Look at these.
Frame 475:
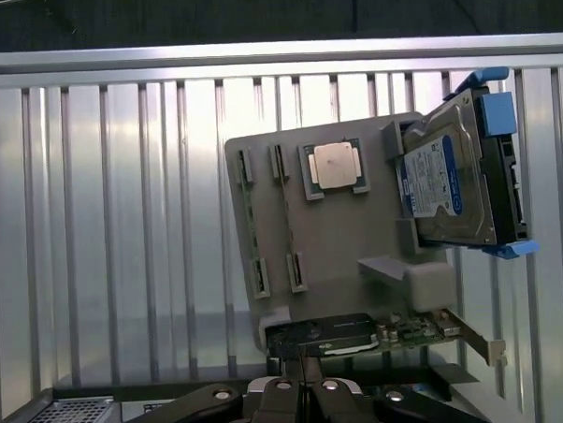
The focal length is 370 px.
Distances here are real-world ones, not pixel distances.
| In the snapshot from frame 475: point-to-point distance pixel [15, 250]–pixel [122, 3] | 1188 mm |
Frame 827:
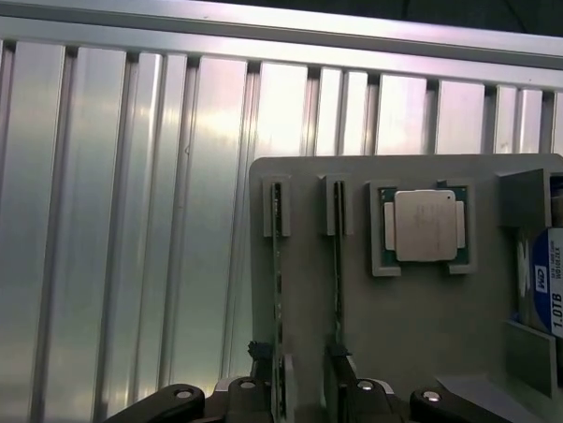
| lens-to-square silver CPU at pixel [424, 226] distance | 221 mm |
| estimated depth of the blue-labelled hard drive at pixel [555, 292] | 199 mm |
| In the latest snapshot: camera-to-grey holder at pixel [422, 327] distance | 231 mm |
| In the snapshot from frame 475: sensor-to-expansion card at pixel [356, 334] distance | 301 mm |
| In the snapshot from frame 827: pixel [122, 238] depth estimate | 233 mm |
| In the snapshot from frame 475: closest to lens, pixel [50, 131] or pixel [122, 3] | pixel [50, 131] |
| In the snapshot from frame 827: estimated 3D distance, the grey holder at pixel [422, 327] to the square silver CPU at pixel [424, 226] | 65 mm |
